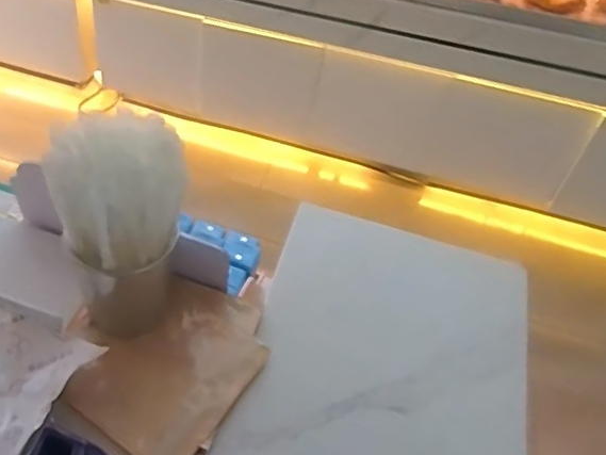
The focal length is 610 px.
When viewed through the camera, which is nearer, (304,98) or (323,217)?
(323,217)

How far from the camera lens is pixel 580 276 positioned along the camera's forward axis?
2192mm

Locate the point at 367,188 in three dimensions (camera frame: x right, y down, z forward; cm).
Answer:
(21.5, -15.4, 223.9)

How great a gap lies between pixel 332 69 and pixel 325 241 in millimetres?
1190

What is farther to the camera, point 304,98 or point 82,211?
point 304,98

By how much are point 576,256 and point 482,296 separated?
160.3cm

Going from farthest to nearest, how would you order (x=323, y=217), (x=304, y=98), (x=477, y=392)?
(x=304, y=98), (x=323, y=217), (x=477, y=392)

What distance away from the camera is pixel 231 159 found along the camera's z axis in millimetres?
1976

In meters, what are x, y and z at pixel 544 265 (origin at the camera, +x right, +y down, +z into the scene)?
(0.781, 0.109, 2.210)

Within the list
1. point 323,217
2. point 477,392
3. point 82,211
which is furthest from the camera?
point 323,217

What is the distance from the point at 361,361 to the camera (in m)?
0.727

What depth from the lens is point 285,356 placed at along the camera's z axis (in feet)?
2.363

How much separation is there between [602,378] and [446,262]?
4.265 feet

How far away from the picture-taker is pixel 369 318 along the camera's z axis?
0.764m

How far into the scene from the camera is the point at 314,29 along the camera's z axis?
1.845m

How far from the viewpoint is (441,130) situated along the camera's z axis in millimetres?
2056

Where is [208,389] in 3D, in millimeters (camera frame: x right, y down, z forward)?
(-104, 166, 654)

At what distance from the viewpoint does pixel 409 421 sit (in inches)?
26.95

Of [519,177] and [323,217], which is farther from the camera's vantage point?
[519,177]

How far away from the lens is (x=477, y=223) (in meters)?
2.288

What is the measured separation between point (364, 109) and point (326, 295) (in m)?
1.342

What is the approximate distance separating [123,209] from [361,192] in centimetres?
176.6

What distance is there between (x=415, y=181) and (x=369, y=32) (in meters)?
0.598
